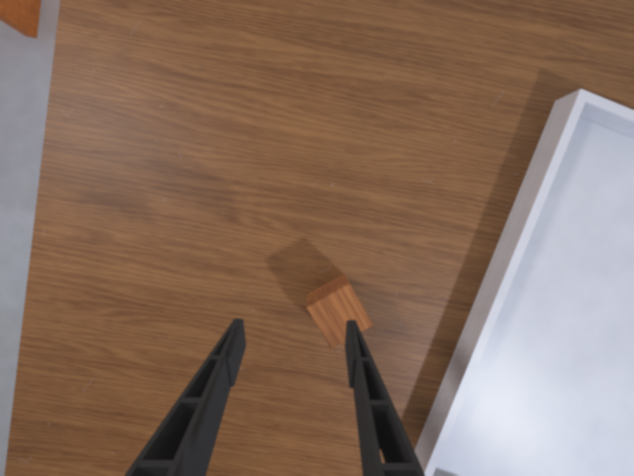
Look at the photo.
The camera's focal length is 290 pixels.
farther from camera: the block @ (x=336, y=309) than the point at (x=535, y=228)? -> no
How far away from the viewer does the point at (x=3, y=270) sit? -> 1132 millimeters
Is the separation between the point at (x=238, y=342) and the camera under 300 millimeters? -> yes
Depth to the point at (x=552, y=26), please. -> 214 millimeters
How far from the camera would you say the point at (x=79, y=415) is? -> 225 millimeters
Depth reading at the point at (x=99, y=49)? -> 207 millimeters
